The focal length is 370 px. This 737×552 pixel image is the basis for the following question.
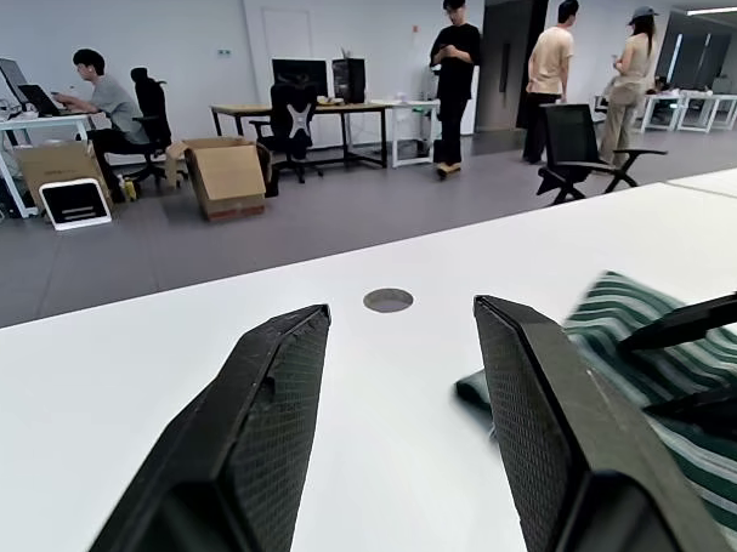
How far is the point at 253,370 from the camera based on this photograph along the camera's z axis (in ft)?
0.209

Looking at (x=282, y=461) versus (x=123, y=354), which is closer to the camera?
(x=282, y=461)

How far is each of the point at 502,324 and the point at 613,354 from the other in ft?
0.885

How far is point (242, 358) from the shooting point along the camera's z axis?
67 mm

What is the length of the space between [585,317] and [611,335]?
3.0cm

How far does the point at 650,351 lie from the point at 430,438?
0.190m

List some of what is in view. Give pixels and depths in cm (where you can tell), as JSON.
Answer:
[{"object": "cardboard box", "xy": [225, 175]}, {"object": "small round grommet", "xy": [387, 299], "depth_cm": 41.4}]

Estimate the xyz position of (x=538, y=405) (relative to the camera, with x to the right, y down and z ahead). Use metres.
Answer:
(0.028, 0.022, 0.060)

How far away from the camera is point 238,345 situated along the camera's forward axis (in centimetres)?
7.0

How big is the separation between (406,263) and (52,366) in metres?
0.377

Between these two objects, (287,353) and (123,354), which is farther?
(123,354)

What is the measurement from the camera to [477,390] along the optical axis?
0.892ft

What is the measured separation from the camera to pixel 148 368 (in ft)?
1.017

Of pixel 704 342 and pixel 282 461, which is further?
pixel 704 342

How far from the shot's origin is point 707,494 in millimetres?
186

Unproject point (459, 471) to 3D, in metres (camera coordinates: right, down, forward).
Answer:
(0.056, 0.121, 0.219)

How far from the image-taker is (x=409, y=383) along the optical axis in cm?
28.9

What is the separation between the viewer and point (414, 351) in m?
0.328
